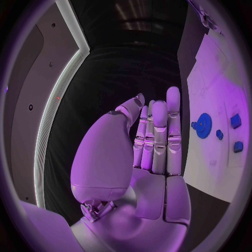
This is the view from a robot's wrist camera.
Measure how far the spot at (85, 60) and the spot at (71, 146) are from each other. Measure in m. Digits only. -> 1.624
Please compute the straight-line distance between the spot at (130, 48) and the spot at (124, 99). Measure in m. Digits only. -> 0.949
How much distance separates the camera from the spot at (156, 51)? Measure in m. Digits only. -> 0.833
